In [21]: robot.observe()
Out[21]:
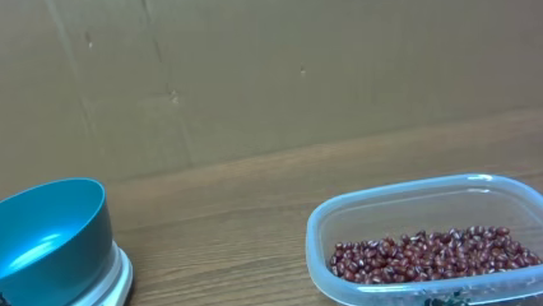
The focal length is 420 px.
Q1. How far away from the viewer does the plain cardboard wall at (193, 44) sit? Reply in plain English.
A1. The plain cardboard wall at (193, 44) has a depth from the camera of 573 mm.

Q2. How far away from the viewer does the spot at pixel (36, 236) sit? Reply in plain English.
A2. Relative to the camera, the spot at pixel (36, 236) sits at a depth of 419 mm.

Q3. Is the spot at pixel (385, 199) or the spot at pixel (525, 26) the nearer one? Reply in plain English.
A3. Checking the spot at pixel (385, 199) against the spot at pixel (525, 26), the one with less depth is the spot at pixel (385, 199).

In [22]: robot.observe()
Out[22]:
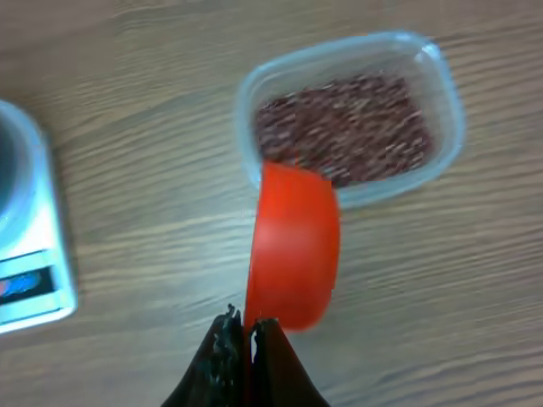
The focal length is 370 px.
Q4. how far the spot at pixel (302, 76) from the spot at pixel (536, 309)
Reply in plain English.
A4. As the crow flies, the spot at pixel (302, 76) to the spot at pixel (536, 309) is 276 mm.

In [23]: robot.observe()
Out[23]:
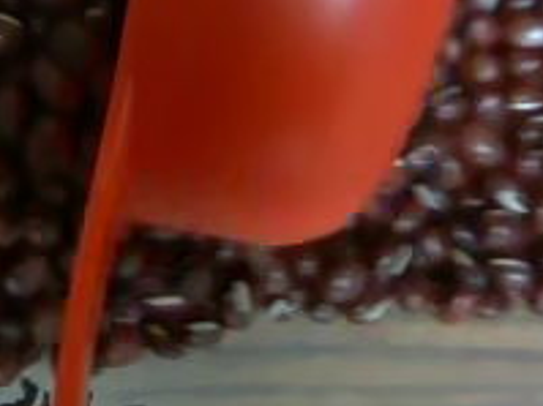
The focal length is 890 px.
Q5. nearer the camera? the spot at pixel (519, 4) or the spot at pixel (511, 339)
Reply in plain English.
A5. Checking the spot at pixel (519, 4) against the spot at pixel (511, 339), the one with less depth is the spot at pixel (519, 4).

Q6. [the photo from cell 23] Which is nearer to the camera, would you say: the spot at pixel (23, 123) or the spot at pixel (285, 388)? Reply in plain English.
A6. Of the two, the spot at pixel (23, 123) and the spot at pixel (285, 388), the one nearest the camera is the spot at pixel (23, 123).

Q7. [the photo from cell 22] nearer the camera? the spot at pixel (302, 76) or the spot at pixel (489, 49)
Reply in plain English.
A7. Weighing the spot at pixel (302, 76) against the spot at pixel (489, 49) for camera distance, the nearer is the spot at pixel (302, 76).

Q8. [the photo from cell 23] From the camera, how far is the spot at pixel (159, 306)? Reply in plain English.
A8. The camera sees the spot at pixel (159, 306) at a depth of 152 mm.

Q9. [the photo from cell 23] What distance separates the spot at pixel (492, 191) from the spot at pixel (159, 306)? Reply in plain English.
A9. The actual distance between the spot at pixel (492, 191) and the spot at pixel (159, 306) is close to 61 mm.

